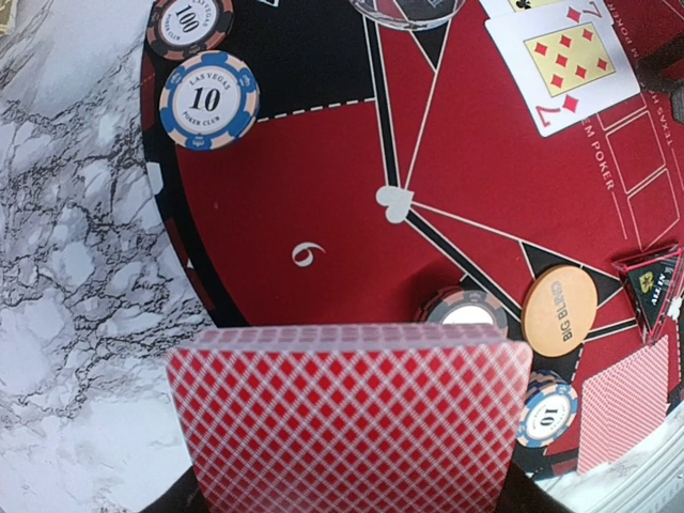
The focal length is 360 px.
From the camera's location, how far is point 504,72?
142 millimetres

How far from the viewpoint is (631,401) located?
0.598 feet

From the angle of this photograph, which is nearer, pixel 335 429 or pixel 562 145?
pixel 335 429

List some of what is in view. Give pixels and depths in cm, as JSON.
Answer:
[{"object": "orange disc", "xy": [559, 310], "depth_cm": 16.1}]

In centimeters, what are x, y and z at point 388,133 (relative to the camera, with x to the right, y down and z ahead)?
(1.7, -5.5, 14.5)

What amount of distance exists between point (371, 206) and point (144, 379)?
0.14 m

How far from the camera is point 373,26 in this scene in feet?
0.45

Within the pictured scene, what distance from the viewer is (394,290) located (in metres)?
0.16

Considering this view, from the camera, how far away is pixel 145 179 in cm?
14.3

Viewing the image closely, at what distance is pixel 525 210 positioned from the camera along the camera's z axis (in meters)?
0.15

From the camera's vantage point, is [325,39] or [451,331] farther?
[325,39]

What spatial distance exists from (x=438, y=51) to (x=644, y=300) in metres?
0.18

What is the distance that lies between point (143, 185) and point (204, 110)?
0.05m

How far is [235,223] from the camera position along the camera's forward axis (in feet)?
0.48

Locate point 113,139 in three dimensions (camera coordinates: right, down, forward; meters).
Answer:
(-0.110, -0.058, 0.138)

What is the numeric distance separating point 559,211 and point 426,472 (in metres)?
0.15

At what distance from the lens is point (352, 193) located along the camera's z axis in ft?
0.49

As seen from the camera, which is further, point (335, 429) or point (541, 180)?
point (541, 180)
